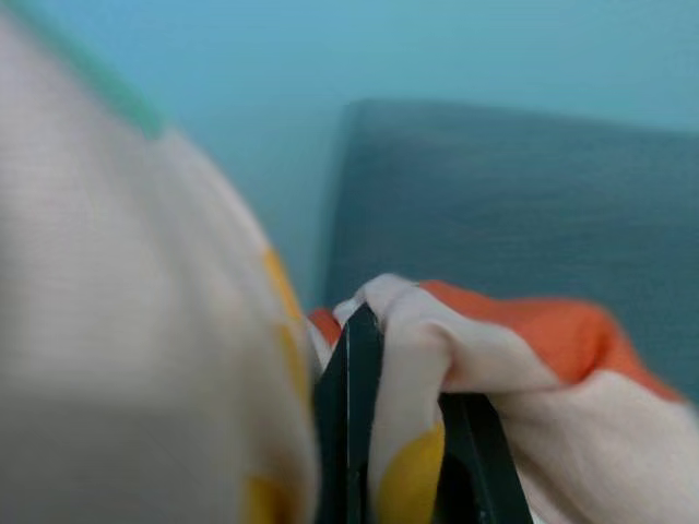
Q: What's the camera's distance to the surface at 476,354? [mm] Use a full sentence.
A: The surface at 476,354 sits 67 mm from the camera.
Q: What's the camera's distance to the surface at 570,316? [mm] Use a full sentence.
A: The surface at 570,316 sits 75 mm from the camera.
Q: What's the camera's distance to the surface at 552,347? [mm] Use a full sentence.
A: The surface at 552,347 sits 70 mm from the camera.
Q: What's the camera's distance to the surface at 583,354? [mm] Use a full sentence.
A: The surface at 583,354 sits 71 mm from the camera.
Q: What's the camera's distance to the surface at 32,408? [mm] Use a full sentence.
A: The surface at 32,408 sits 103 mm from the camera.
Q: What's the camera's distance to the surface at 632,480? [mm] Use a full sentence.
A: The surface at 632,480 sits 67 mm from the camera.
Q: In this picture, how far from the camera is the surface at 549,428? [mm] Use a full sentence.
A: The surface at 549,428 appears at a camera distance of 70 mm.
Q: The surface at 476,354 is how far from the surface at 549,428? [mm] Reply in plain English.
A: Straight-line distance, the surface at 549,428 to the surface at 476,354: 18 mm.
